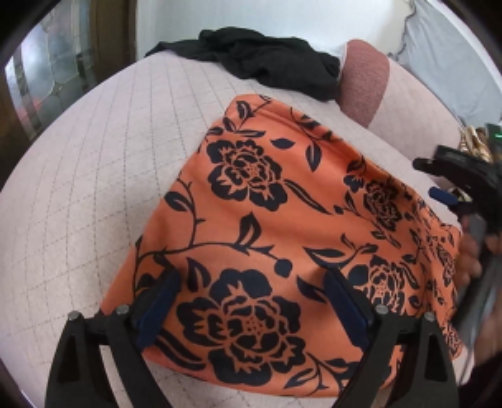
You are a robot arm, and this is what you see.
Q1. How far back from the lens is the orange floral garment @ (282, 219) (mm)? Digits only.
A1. 143

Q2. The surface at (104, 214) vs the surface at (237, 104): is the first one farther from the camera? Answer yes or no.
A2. No.

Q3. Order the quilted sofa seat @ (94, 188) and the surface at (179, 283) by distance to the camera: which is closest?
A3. surface at (179, 283)

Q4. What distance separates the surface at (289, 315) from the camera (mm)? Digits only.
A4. 112

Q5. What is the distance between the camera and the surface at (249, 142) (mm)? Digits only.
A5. 176

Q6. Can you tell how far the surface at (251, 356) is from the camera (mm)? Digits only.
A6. 96

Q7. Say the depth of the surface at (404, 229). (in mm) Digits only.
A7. 171

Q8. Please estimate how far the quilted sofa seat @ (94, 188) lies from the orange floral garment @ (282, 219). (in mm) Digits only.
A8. 176

